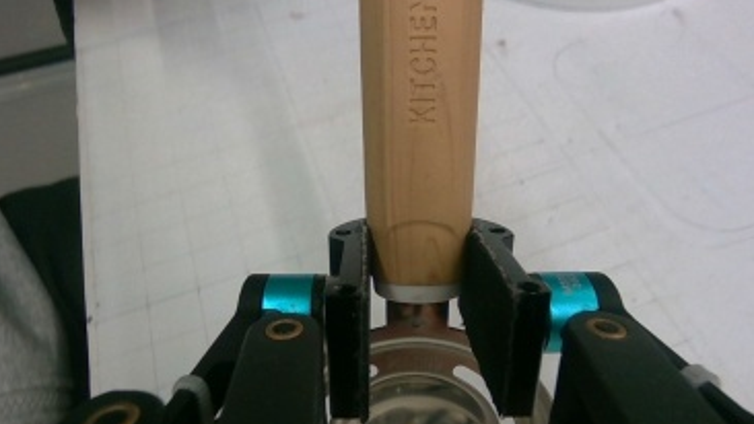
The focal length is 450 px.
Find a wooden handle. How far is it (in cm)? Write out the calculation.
Position in the image: (421, 27)
Edge pixels: (365, 148), (474, 148)
Size in the image = 474 - 365 = 109 px
True size ≈ 2.3 cm
Distance = focal length * true size / size in the image = 450 * 2.3 / 109 = 9.5 cm
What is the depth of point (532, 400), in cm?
7.7
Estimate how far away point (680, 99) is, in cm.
25.0
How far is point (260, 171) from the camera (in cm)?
23.8
